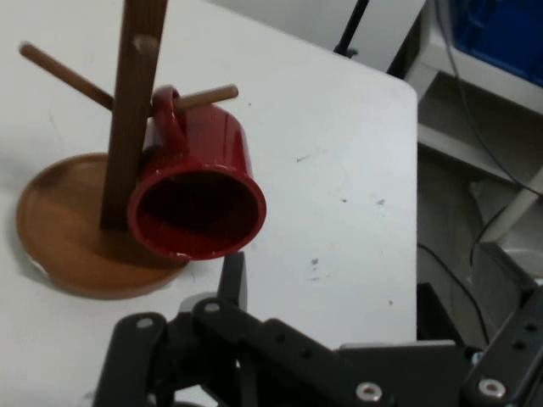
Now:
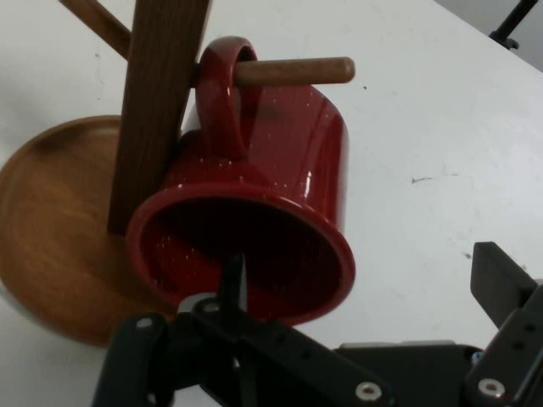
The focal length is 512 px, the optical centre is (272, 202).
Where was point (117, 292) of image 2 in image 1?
[119, 264]
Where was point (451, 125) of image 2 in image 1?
[316, 119]
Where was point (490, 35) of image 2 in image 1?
[334, 49]
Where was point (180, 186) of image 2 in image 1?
[157, 171]
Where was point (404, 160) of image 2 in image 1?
[288, 149]
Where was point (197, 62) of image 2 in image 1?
[150, 103]
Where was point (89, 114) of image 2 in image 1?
[59, 159]
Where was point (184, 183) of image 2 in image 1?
[159, 169]
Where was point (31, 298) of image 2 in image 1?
[65, 277]
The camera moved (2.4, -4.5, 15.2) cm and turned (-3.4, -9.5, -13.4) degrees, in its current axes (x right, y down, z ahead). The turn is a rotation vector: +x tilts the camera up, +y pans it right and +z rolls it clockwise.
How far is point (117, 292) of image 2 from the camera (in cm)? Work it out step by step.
In image 1: (119, 264)
Lens distortion: small
Without the rotation = (119, 264) rotated by (3.4, 9.5, 13.4) degrees = (201, 206)
Shift in y = 206 − 292 = -86 px
Pixels from centre = 206 − 202 = 4 px
Depth = (focal length × move down − pixels from centre × move ahead) ÷ shift = (512 × (-4.5) − 4 × 15.2) ÷ (-86) = (-2304 − 60.8) ÷ (-86) = -2364.8 ÷ (-86) = 27.5 cm
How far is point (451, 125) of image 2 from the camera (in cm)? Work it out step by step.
In image 1: (316, 119)
Lens distortion: small
Without the rotation = (316, 119) rotated by (3.4, 9.5, 13.4) degrees = (427, 108)
Shift in x = 427 − 451 = -24 px
Pixels from centre = 427 − 272 = 155 px
Depth = (focal length × move right − pixels from centre × move ahead) ÷ shift = (512 × 2.4 − 155 × 15.2) ÷ (-24) = (1228.8 − 2356) ÷ (-24) = -1127.2 ÷ (-24) = 47.0 cm
